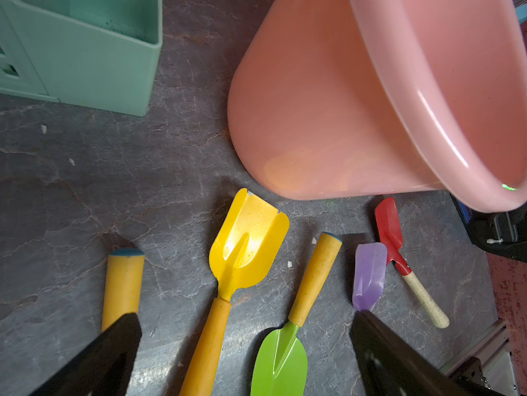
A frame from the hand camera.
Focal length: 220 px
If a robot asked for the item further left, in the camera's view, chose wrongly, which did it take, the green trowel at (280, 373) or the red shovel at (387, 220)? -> the red shovel
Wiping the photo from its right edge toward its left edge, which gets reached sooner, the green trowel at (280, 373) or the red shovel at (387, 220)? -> the red shovel
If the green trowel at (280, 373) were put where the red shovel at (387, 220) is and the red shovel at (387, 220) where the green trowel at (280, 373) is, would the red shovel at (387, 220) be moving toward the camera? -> yes
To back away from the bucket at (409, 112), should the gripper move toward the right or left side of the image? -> left
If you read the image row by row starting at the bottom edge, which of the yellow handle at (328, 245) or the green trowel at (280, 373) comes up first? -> the green trowel
